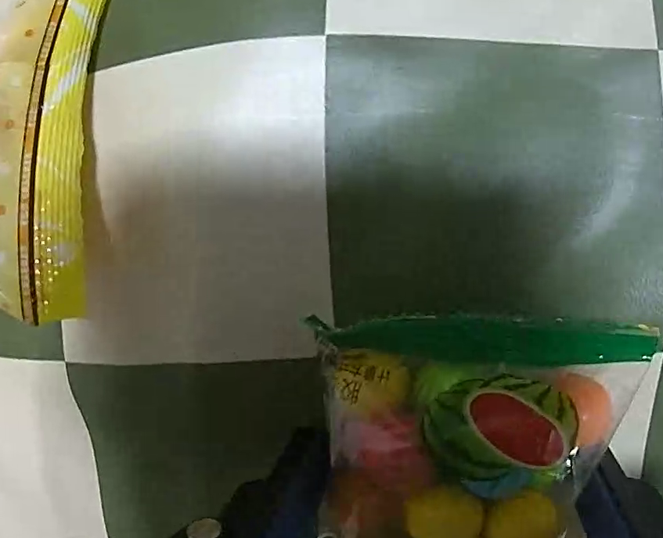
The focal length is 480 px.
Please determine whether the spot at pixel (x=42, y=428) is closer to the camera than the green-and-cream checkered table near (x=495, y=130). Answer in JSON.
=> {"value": false}
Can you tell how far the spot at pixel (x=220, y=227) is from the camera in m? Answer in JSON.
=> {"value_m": 0.114}
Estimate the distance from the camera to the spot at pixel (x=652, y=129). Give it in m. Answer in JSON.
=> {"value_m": 0.090}
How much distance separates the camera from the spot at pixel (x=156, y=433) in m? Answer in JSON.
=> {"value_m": 0.121}
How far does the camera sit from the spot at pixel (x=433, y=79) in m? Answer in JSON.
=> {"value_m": 0.102}
